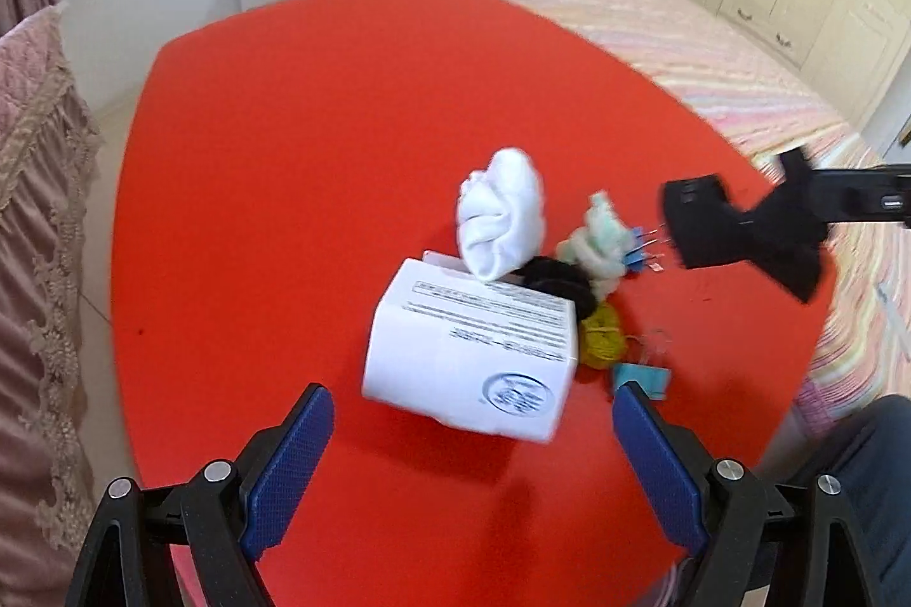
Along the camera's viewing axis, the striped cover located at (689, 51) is 28 inches out.
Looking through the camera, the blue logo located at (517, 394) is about 5 inches away.
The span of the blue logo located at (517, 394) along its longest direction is 1 inch.
